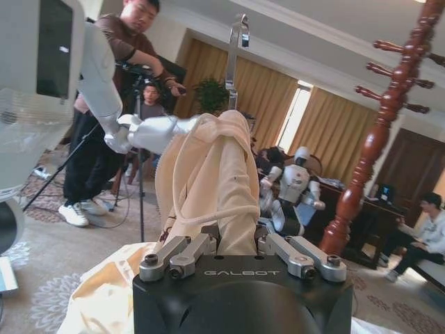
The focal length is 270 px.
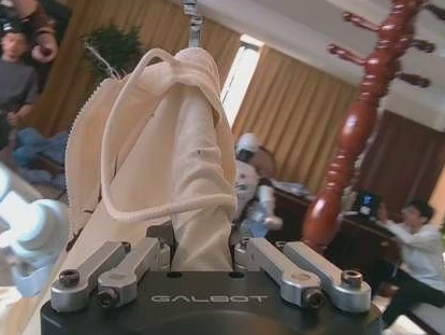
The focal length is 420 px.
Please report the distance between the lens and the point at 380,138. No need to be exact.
Roughly 5.0 m
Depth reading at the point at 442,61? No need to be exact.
Roughly 4.3 m
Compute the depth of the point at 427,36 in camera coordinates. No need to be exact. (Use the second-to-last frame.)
Roughly 0.9 m
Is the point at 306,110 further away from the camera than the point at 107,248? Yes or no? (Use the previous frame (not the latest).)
Yes
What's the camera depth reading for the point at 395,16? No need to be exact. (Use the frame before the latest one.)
Roughly 2.7 m
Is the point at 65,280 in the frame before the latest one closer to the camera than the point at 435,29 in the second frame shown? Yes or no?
Yes
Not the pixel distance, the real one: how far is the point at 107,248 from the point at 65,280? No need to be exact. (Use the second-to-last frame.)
Roughly 0.4 m
